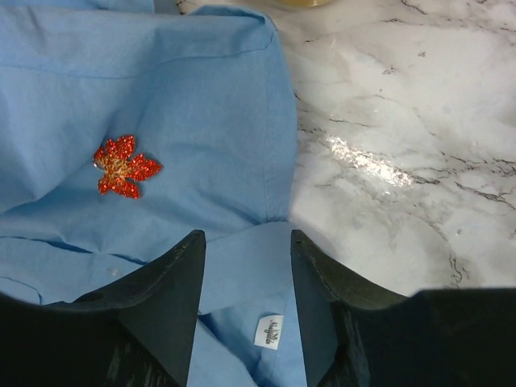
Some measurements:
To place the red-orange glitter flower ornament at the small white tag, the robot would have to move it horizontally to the right in the image.
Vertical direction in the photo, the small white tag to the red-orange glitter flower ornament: up.
